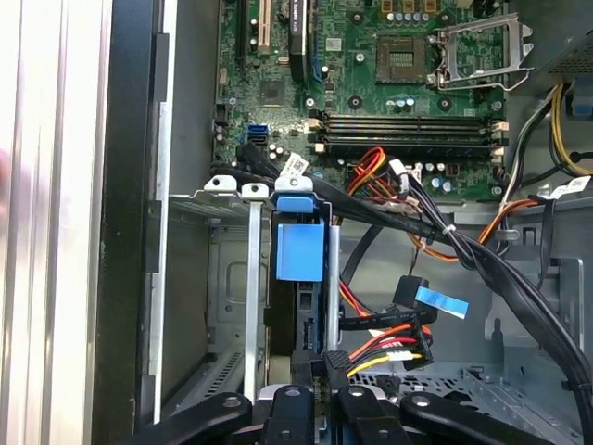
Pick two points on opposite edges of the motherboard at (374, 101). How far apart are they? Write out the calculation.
Real size: about 24.3 cm
Edges: (217, 101), (504, 101)
Size in the image = 504 - 217 = 287 px
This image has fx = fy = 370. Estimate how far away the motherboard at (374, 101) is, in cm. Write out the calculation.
Distance from the camera = focal length * real size / size in the image = 370 * 24.3 / 287 = 31.3 cm
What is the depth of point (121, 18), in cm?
15.9
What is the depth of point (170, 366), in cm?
21.3
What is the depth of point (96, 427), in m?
0.15
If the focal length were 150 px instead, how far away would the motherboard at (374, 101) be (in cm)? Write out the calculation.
Distance from the camera = focal length * real size / size in the image = 150 * 24.3 / 287 = 12.7 cm
